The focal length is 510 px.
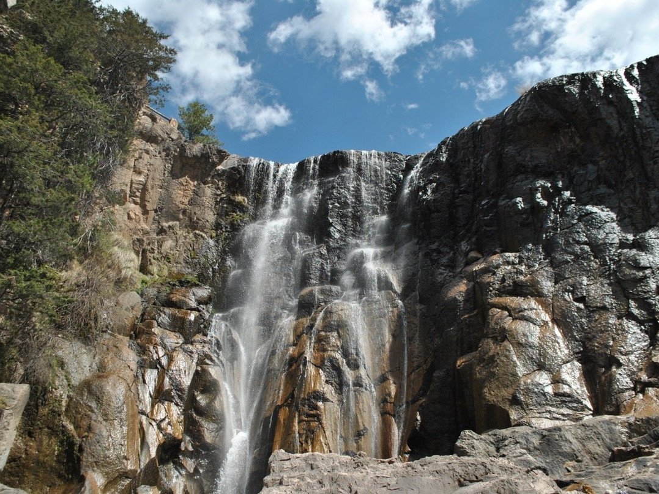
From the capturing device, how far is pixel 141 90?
70.6 ft

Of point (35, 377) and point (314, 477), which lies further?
point (35, 377)

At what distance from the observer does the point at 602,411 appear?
1088 centimetres

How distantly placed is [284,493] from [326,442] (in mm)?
6976

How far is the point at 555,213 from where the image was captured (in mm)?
14871

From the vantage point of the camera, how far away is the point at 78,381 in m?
12.8

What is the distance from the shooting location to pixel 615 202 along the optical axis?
14183 millimetres

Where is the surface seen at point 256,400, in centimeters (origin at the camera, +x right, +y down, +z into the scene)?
(-226, 476, 1597)

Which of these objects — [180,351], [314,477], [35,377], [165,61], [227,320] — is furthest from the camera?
[165,61]

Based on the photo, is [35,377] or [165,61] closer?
[35,377]

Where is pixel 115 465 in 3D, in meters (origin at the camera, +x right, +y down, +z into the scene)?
(-4.95, 5.06, 11.91)

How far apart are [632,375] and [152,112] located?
835 inches

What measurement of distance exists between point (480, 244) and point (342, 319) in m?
4.95

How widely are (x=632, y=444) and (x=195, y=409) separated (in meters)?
11.0

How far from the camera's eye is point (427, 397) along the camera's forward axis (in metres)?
13.6

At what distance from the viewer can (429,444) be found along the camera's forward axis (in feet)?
41.9

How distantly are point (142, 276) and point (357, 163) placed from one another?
1027 cm

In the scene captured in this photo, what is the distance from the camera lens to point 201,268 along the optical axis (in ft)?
69.6

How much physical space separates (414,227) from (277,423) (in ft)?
29.4

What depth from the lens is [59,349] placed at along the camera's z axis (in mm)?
13121

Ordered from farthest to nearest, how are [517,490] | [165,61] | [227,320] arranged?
[165,61], [227,320], [517,490]

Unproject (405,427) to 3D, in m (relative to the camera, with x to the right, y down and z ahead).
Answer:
(2.04, 4.81, 13.75)

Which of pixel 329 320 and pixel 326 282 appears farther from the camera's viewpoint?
pixel 326 282
